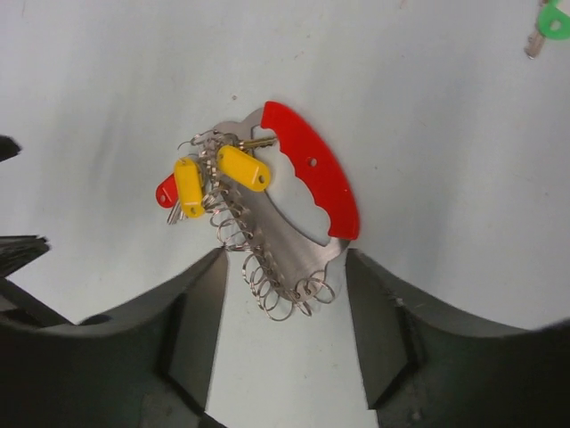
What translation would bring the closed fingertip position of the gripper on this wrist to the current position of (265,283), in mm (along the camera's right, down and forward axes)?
(-16, 32, 107)

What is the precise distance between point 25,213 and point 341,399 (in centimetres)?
39.9

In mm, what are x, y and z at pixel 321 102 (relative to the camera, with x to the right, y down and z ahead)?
(22, -80, 243)

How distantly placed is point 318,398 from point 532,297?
5.71 inches

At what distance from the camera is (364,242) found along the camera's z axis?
225 mm

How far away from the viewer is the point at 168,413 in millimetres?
80

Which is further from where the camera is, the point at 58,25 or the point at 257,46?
the point at 58,25

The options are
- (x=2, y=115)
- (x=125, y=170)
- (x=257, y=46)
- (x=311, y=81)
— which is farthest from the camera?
(x=2, y=115)

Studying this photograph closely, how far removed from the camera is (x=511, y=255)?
189 mm

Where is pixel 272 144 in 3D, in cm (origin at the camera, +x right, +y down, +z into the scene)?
(-1.2, -5.3, 25.7)

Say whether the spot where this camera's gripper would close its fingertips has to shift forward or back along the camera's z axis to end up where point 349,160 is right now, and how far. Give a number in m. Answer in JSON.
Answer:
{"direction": "forward", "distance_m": 0.083}

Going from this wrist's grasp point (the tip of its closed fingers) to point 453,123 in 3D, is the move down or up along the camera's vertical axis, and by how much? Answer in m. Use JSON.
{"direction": "up", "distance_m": 0.072}

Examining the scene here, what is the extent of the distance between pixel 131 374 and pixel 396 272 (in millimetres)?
182

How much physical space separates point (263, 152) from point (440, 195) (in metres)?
0.13

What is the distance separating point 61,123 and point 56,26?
0.12 metres

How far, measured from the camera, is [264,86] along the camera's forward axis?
264mm

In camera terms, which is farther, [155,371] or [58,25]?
[58,25]

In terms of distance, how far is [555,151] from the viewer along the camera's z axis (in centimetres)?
18.3

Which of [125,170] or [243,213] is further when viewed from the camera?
[125,170]

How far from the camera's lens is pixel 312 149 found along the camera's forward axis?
9.43 inches

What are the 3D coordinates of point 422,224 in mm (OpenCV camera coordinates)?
(81, 5, 210)

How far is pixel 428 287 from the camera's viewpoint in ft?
0.68

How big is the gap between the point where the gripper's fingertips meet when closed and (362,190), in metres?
0.10

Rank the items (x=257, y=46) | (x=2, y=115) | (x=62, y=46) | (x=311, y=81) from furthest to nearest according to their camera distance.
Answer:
(x=2, y=115), (x=62, y=46), (x=257, y=46), (x=311, y=81)

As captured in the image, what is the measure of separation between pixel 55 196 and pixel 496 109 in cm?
41.3

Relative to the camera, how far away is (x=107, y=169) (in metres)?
0.34

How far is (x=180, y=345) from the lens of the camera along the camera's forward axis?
8.6 centimetres
